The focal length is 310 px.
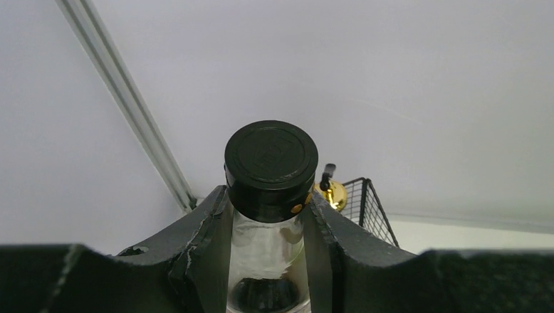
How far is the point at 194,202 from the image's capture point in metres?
0.728

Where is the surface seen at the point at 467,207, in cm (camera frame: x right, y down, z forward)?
(35.2, 9.4, 57.2)

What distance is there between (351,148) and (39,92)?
0.454 m

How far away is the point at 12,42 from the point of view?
34.7cm

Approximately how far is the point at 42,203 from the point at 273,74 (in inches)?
13.94

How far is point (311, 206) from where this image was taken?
0.113 meters

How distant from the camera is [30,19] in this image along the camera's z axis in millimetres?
364

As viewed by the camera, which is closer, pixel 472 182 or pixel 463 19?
pixel 463 19

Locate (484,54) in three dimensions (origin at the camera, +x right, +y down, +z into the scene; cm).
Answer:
(25.1, -12.4, 37.2)

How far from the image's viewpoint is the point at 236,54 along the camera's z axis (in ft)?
1.422

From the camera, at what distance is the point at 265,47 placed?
41.8cm

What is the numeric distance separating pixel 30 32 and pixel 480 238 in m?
0.762

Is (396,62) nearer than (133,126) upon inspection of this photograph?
Yes

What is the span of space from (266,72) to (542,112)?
377 mm

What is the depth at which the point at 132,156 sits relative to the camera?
553mm

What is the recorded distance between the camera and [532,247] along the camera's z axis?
54.3 cm

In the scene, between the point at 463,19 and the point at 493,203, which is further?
the point at 493,203

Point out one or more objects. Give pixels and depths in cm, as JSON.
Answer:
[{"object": "bottle", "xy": [270, 159], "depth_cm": 9.5}]
